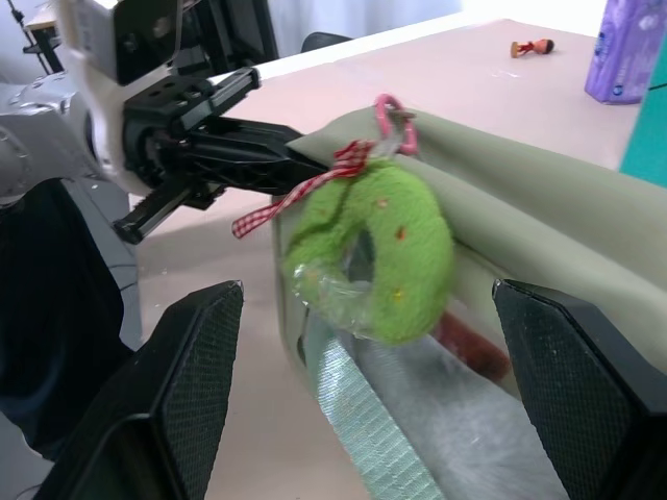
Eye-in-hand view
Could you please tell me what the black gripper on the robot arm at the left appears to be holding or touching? The edge of a grey-green fabric bag
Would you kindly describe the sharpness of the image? Slightly soft and blurry
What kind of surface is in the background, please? A pale pinkish tabletop
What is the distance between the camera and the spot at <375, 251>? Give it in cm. The spot at <375, 251> appears at a camera distance of 12.5cm.
